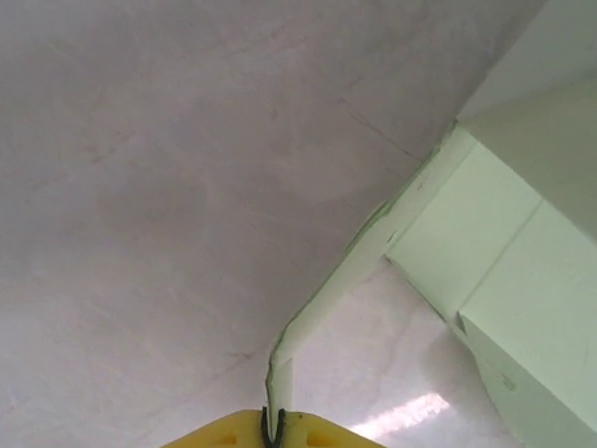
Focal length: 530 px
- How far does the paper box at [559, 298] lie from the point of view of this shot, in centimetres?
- about 20.4 cm
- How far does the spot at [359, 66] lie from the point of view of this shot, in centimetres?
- about 18.3 cm
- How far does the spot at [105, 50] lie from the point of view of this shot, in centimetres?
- about 16.2 cm
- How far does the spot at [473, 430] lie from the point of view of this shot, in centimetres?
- about 19.6 cm
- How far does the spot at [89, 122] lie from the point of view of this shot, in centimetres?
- about 16.1 cm
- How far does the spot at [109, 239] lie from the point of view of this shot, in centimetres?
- about 16.2 cm
